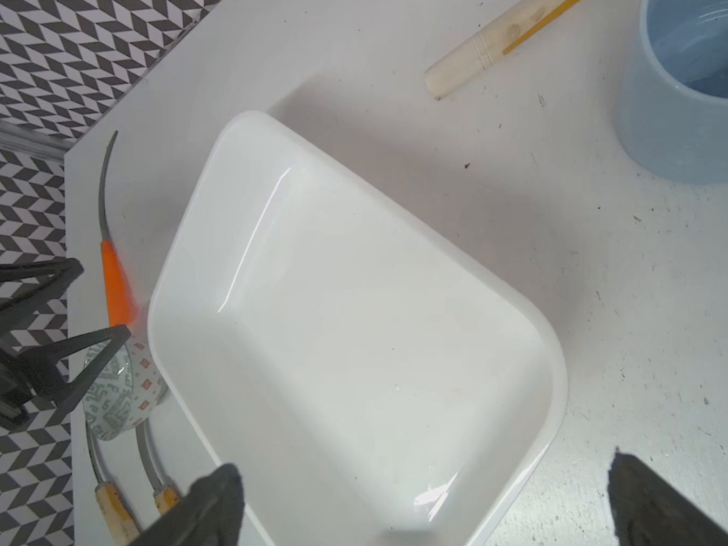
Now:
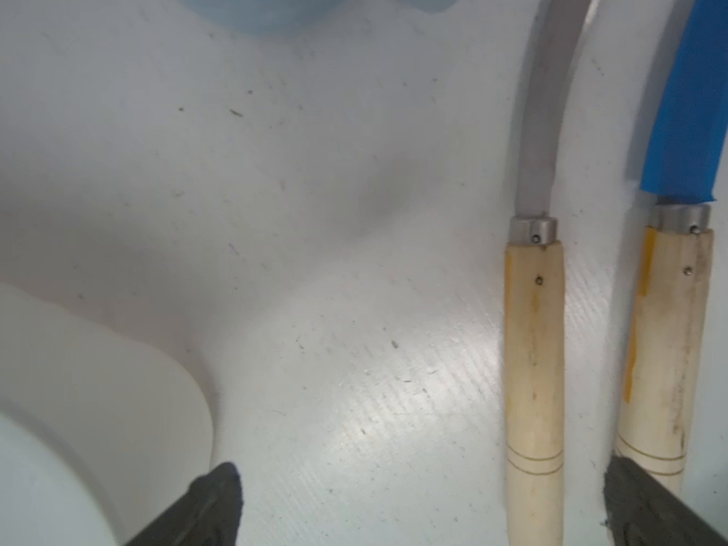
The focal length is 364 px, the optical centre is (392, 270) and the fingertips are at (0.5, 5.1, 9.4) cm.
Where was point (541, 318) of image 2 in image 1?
out of view
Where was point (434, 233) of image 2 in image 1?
out of view
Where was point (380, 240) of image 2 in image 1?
[721, 323]
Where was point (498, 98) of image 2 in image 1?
out of view
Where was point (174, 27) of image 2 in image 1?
[615, 166]
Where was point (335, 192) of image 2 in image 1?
[694, 282]
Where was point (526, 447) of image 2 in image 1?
out of view
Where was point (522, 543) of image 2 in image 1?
out of view
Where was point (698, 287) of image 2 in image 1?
out of view
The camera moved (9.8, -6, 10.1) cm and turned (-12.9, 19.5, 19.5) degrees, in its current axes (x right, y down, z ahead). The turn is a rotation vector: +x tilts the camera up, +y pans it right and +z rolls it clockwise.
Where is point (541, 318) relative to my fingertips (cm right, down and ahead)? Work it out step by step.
Same point in image 1: out of view, so can't triangulate
Estimated depth ~ 12.2 cm
Right of the camera = (x - centre x) * depth / focal length = (541 - 392) * 12.2 / 364 = 5.0 cm
Down from the camera = (y - centre y) * depth / focal length = (318 - 270) * 12.2 / 364 = 1.6 cm
Offset = (right, down, depth) - fingertips = (5.0, 1.6, 12.2) - (0.5, 5.1, 9.4) = (4.5, -3.5, 2.8) cm
Would the fingertips close on that exact spot? no
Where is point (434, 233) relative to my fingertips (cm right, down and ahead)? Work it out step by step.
Same point in image 1: out of view, so can't triangulate
Estimated depth ~ 13.5 cm
Right of the camera = (x - centre x) * depth / focal length = (434 - 392) * 13.5 / 364 = 1.6 cm
Down from the camera = (y - centre y) * depth / focal length = (233 - 270) * 13.5 / 364 = -1.4 cm
Offset = (right, down, depth) - fingertips = (1.6, -1.4, 13.5) - (0.5, 5.1, 9.4) = (1.1, -6.5, 4.1) cm
Would the fingertips close on that exact spot? no
